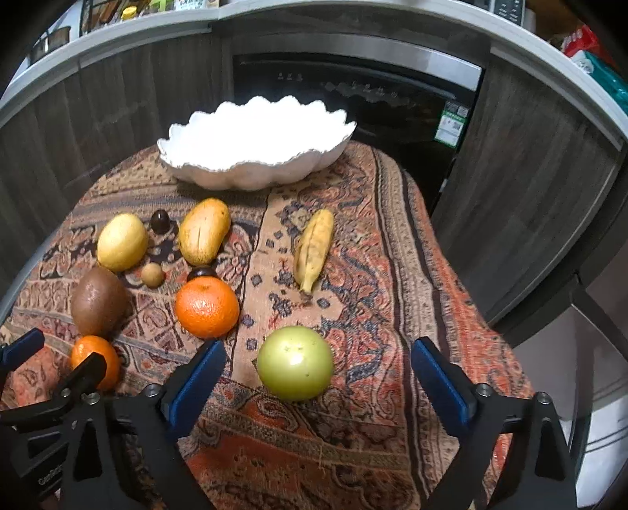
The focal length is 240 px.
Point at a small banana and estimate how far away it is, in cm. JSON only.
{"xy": [314, 249], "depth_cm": 19.6}
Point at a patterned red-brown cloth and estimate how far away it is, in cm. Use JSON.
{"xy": [373, 243], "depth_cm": 24.1}
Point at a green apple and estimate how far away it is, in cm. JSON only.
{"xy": [295, 363], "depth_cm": 12.8}
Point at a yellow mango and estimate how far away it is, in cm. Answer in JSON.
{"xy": [204, 230], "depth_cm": 20.4}
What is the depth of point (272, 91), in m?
0.472
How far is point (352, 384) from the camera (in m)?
0.154
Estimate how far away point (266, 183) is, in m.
0.253
